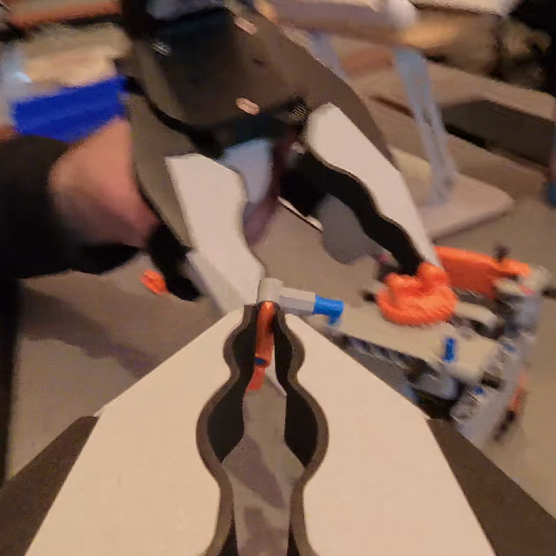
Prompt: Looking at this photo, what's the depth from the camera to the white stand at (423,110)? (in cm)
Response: ~46.4 centimeters

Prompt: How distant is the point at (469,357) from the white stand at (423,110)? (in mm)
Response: ~314 millimeters

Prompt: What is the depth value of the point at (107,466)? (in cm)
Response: ~7.9 centimeters

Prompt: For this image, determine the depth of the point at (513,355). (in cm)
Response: ~21.7 centimeters

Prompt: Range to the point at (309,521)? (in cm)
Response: ~7.1 centimeters

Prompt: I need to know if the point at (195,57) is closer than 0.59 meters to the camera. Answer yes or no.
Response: yes

